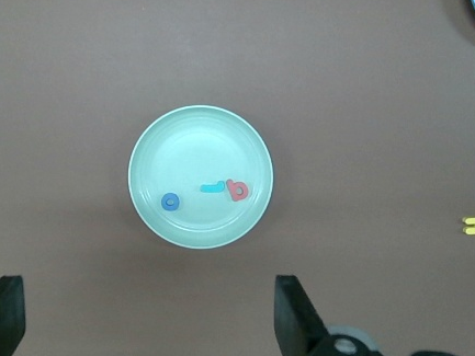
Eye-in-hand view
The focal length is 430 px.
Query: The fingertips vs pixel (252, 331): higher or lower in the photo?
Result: higher
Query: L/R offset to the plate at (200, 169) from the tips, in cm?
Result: right 4.1 cm
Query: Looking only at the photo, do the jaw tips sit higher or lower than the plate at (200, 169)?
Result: lower
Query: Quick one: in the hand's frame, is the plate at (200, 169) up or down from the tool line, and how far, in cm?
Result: down 3.9 cm
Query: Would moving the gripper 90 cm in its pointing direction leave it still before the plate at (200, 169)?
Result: no
